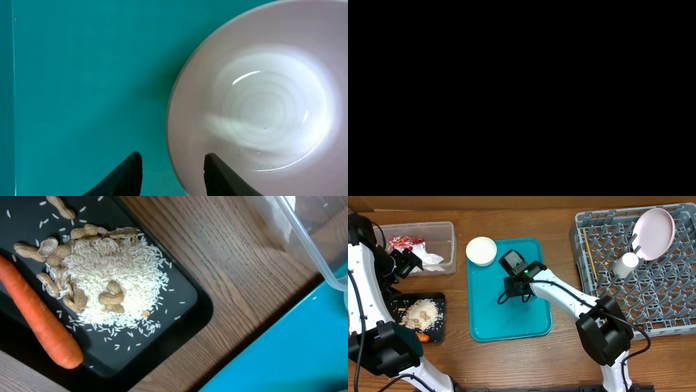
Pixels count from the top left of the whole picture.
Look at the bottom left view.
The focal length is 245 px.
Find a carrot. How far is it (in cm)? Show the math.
Location: (37, 311)
Opposite edges: (24, 317), (44, 303)
Size in pixels = √((44 − 24)² + (317 − 303)²) = 24 px
Physical size ≈ 2.3 cm
Depth = focal length × physical size ÷ size in pixels = 245 × 2.3 ÷ 24 = 23.5 cm
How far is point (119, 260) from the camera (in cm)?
24.2
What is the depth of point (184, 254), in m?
0.260
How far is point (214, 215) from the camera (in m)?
0.246
